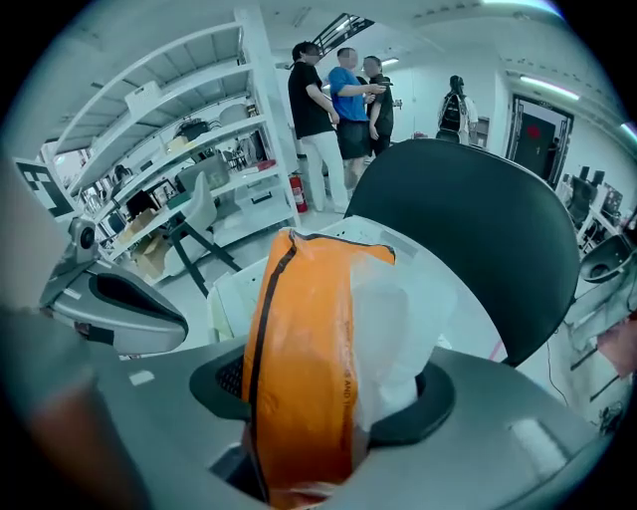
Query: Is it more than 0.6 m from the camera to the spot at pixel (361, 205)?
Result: no
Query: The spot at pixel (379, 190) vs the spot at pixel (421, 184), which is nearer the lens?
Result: I'd say the spot at pixel (421, 184).
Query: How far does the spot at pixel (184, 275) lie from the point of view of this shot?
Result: 1.296 m from the camera.
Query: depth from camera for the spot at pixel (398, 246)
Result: About 0.257 m from the camera.
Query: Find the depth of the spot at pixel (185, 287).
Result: Close to 1.176 m.
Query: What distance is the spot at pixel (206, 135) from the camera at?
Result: About 0.726 m.
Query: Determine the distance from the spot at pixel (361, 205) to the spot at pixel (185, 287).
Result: Around 1.684 m.
